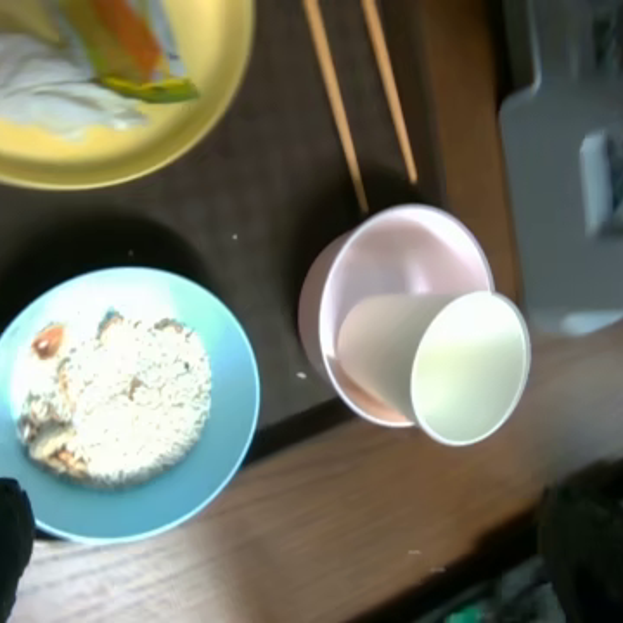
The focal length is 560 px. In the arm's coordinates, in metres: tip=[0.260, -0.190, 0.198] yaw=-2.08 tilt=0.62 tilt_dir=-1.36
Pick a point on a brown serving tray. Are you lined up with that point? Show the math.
Brown serving tray: at (229, 218)
Going straight down, the gripper lands at: (88, 357)
Error right in the picture ≈ 0.073 m
Error up in the picture ≈ 0.070 m
Picture right, in the arm's axes = (cos(yaw), sin(yaw)) = (cos(-2.08), sin(-2.08)) = (-0.487, -0.873)
Picture up, in the arm's axes = (-sin(yaw), cos(yaw)) = (0.873, -0.487)
Move = error right × picture right + error up × picture up = 0.073 × (-0.487, -0.873) + 0.070 × (0.873, -0.487) = (0.026, -0.098) m
Goal = tip + move = (0.260, -0.190) + (0.026, -0.098) = (0.286, -0.288) m
Length of the move = √(0.026² + (-0.098)²) = 0.101 m
Lined up (within 0.02 m)? 0.101 ≥ 0.02, so no
